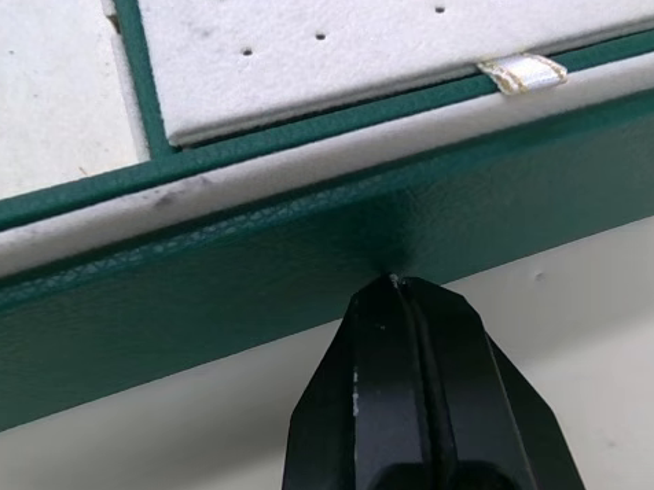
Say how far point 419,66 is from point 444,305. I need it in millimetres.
34 millimetres
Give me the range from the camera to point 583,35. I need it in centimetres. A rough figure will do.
Its depth is about 7 centimetres.
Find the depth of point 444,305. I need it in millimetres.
That's 78 millimetres.
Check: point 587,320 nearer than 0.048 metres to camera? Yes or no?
no
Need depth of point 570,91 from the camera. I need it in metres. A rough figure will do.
The camera is 0.07 metres from point 570,91.
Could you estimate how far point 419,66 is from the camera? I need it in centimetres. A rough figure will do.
About 7 centimetres.
